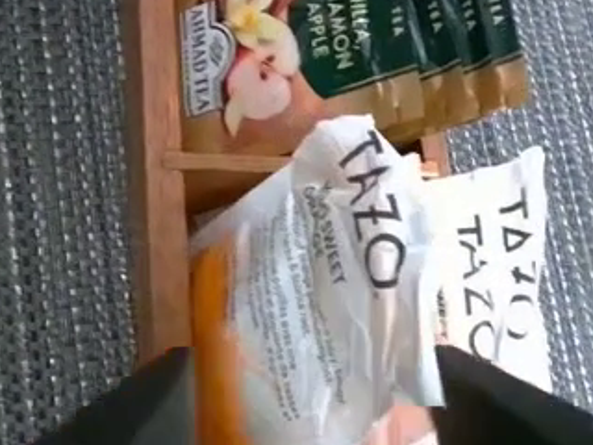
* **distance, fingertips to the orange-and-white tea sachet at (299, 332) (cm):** 1.1
